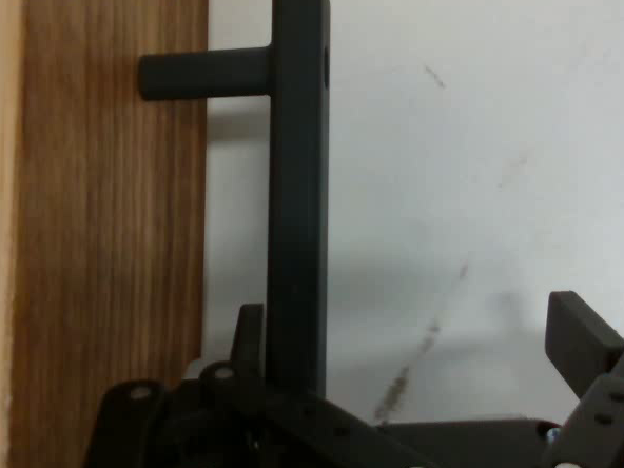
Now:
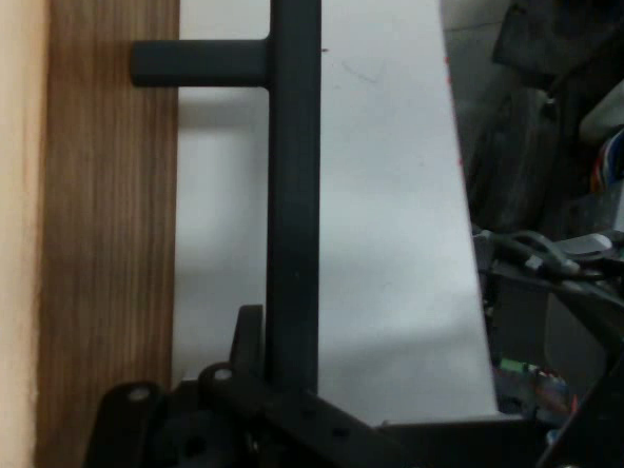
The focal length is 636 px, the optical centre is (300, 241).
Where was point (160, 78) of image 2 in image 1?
moved
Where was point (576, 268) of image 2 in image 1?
out of view
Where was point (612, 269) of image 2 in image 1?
out of view
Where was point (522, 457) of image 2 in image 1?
on the gripper
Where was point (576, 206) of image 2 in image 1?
out of view
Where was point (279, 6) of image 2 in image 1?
moved
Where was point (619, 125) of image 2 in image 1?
out of view
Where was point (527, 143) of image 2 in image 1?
out of view
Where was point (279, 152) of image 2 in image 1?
moved
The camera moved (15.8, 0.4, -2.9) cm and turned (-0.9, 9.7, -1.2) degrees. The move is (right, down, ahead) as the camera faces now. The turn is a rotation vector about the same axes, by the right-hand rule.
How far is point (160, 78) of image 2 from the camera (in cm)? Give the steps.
In image 1: it moved, so can't triangulate
Estimated depth ≈ 19.0 cm
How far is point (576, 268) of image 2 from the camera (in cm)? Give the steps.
In image 1: out of view, so can't triangulate
Estimated depth ≈ 57.0 cm
